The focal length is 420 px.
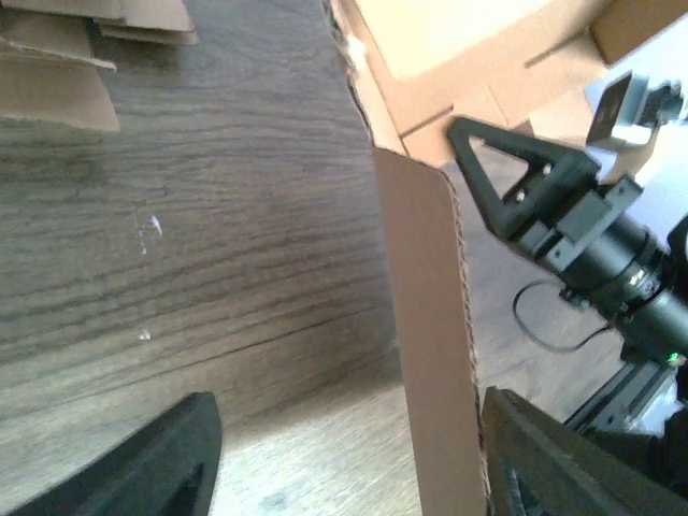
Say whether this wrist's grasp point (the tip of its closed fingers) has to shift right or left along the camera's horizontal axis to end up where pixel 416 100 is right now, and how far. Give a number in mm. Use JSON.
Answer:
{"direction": "right", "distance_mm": 39}

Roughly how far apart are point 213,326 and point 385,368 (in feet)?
0.437

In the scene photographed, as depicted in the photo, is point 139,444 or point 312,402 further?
point 312,402

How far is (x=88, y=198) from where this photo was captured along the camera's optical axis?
0.225m

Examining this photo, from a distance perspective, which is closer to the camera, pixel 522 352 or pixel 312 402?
pixel 312 402

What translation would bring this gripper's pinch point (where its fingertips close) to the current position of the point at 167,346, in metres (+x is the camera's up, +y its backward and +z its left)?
(-0.012, -0.135, 0.100)

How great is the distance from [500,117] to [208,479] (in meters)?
0.257

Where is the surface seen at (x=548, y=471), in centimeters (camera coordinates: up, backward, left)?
(-3.5, -6.9, -3.3)

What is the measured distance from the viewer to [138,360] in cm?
22.0

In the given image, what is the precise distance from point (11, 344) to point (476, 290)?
0.350m

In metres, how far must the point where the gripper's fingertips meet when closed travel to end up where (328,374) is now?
0.195

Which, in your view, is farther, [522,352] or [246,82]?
[522,352]

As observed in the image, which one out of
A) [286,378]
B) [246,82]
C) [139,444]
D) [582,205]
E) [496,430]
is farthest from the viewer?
[246,82]

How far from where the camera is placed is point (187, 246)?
0.822 ft

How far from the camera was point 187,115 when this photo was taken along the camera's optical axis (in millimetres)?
272

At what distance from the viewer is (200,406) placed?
3.52 inches

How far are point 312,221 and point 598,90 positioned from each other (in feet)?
1.849

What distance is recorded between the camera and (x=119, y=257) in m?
0.227

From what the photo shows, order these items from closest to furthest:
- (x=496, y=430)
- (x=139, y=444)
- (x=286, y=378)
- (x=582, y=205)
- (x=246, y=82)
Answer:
(x=139, y=444) < (x=496, y=430) < (x=582, y=205) < (x=286, y=378) < (x=246, y=82)

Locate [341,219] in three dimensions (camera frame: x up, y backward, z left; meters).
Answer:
(0.032, -0.327, 0.005)

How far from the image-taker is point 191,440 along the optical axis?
0.275ft

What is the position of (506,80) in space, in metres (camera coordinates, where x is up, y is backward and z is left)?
(0.113, -0.259, -0.098)

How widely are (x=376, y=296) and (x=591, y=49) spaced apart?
0.712 ft

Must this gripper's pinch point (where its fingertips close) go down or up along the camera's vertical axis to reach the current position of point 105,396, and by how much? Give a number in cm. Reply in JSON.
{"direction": "down", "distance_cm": 3.2}

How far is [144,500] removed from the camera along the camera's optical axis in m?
0.067

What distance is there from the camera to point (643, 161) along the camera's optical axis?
0.779ft

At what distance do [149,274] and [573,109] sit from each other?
58.8 cm
